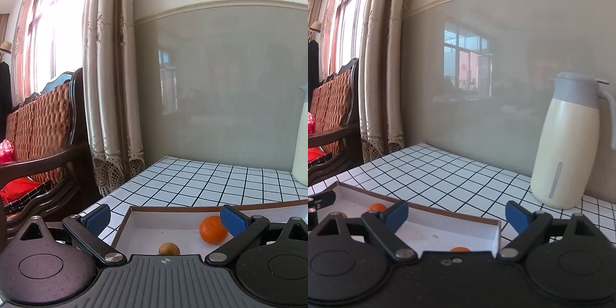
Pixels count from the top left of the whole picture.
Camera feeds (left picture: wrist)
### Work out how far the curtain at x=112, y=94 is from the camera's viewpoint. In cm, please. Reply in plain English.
Looking through the camera, the curtain at x=112, y=94 is about 56.9 centimetres away.

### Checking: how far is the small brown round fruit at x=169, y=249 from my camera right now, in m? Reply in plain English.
From the viewpoint of this photo, the small brown round fruit at x=169, y=249 is 0.204 metres away.

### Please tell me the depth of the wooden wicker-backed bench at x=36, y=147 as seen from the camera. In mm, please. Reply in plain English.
From the lens, the wooden wicker-backed bench at x=36, y=147 is about 867 millimetres away.

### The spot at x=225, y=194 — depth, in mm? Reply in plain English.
The camera is separated from the spot at x=225, y=194 by 368 millimetres.

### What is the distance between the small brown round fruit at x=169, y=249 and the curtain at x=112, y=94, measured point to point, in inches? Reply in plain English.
A string stretched from the small brown round fruit at x=169, y=249 to the curtain at x=112, y=94 would measure 20.2 inches.

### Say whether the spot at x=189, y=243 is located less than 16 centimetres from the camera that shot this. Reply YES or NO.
NO

